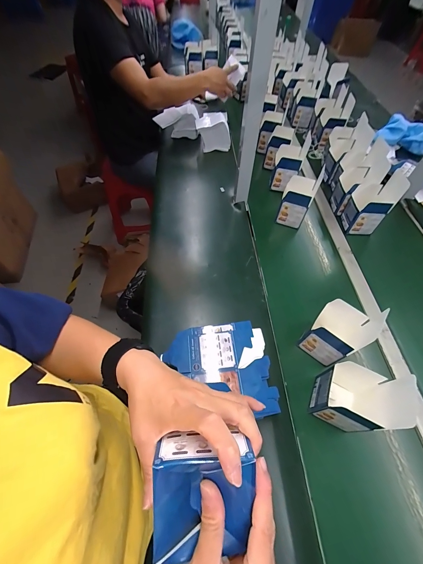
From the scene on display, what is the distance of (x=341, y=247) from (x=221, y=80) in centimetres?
71.6

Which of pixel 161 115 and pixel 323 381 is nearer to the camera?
pixel 323 381

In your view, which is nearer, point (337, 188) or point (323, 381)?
point (323, 381)

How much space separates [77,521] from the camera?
17.8 cm

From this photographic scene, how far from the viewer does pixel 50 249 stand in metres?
1.531

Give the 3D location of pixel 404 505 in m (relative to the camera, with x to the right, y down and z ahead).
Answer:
(0.330, 0.382, 0.424)

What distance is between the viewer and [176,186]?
86.3cm

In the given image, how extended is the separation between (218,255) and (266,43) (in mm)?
464

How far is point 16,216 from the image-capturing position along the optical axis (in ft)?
4.957

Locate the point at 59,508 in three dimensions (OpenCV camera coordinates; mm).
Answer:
(-103, 154, 168)

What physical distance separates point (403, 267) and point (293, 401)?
503 mm

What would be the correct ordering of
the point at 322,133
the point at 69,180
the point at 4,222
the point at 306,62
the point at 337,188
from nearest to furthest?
the point at 337,188
the point at 322,133
the point at 306,62
the point at 4,222
the point at 69,180

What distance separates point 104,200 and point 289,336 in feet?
5.195

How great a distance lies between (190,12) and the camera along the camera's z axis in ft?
5.738

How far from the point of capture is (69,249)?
5.143ft

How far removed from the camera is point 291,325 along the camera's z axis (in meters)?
0.636

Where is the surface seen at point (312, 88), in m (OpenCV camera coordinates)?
(0.401, -0.770, 0.991)

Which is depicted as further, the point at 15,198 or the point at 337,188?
the point at 15,198

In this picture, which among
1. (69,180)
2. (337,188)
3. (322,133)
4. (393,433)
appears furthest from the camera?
(69,180)

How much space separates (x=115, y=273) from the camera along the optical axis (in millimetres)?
1375

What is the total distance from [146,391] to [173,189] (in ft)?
2.469

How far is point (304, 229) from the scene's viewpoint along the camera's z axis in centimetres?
76.0

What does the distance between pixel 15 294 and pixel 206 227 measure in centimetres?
57.2
